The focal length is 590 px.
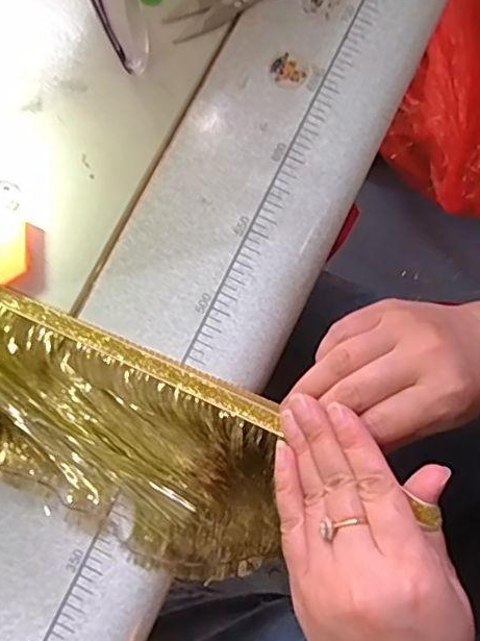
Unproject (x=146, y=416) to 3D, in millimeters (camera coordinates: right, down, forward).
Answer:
(-50, 51, 320)

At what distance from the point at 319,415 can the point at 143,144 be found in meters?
0.19

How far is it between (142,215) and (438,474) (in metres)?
0.21

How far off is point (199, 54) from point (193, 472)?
247 mm

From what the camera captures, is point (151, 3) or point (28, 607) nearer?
point (28, 607)

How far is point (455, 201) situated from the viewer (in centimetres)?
83.3

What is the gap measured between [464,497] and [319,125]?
0.920ft

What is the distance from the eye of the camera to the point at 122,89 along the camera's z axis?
357 mm

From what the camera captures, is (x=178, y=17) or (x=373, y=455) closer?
(x=373, y=455)

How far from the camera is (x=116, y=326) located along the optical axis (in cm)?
33.6

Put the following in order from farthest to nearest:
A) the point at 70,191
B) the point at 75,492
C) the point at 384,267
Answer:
the point at 384,267 > the point at 70,191 > the point at 75,492

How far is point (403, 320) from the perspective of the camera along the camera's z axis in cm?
31.1

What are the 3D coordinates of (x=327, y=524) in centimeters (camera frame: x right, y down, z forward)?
(4.0, 9.3, 27.6)

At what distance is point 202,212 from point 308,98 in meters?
0.10

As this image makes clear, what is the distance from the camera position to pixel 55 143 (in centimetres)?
35.3

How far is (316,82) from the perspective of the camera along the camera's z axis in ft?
1.17

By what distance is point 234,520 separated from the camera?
1.167ft

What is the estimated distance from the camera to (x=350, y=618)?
25.6 cm

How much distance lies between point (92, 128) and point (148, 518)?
225mm

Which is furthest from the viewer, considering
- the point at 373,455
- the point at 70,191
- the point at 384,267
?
the point at 384,267

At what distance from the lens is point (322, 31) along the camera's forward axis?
0.36 meters

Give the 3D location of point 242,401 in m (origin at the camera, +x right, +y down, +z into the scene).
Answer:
(0.001, 0.044, 0.324)

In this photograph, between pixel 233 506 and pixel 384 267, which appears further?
pixel 384 267
